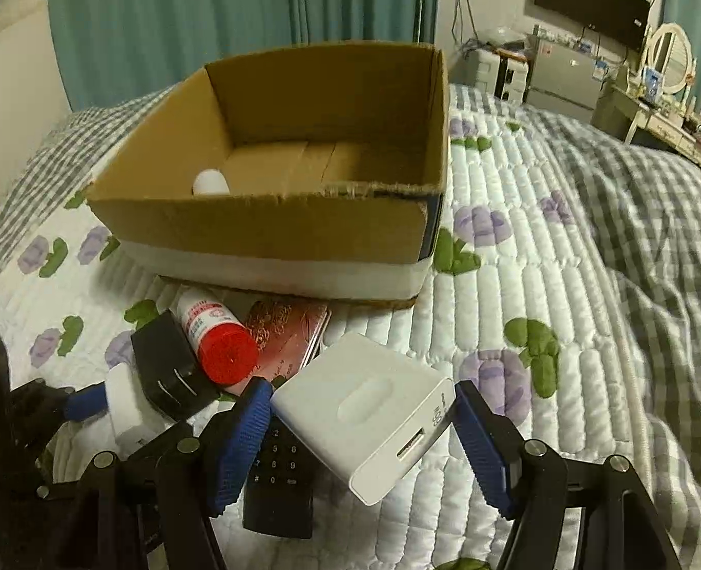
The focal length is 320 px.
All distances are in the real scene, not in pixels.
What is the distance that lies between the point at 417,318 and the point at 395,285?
3.8 centimetres

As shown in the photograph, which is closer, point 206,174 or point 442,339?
point 442,339

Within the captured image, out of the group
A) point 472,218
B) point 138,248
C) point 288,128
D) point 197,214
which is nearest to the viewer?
point 197,214

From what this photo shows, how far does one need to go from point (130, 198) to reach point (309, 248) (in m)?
0.10

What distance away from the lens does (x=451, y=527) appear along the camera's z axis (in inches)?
4.34

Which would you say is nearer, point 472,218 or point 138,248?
point 138,248

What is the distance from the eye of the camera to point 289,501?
0.14 m

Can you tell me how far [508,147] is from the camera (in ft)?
0.90

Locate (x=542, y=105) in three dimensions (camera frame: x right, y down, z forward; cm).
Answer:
(96.5, -93.6, 120.2)

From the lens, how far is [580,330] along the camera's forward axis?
146mm

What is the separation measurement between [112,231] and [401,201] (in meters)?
0.19

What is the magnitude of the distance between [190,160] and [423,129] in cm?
21.8

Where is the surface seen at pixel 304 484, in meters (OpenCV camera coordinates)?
(-0.025, 0.103, 0.140)

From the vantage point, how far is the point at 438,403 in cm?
9.4

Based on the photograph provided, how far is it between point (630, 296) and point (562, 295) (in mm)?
54

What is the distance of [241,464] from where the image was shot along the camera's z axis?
0.08 metres

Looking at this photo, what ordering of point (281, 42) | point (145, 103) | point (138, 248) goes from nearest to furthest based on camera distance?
1. point (138, 248)
2. point (145, 103)
3. point (281, 42)

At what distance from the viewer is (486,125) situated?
0.31 metres

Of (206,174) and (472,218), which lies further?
(206,174)

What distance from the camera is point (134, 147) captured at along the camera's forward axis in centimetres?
17.9

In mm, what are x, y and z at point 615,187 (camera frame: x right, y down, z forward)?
(220, -86, 187)

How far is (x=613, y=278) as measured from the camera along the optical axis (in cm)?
16.2

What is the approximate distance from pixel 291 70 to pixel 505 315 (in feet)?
0.86
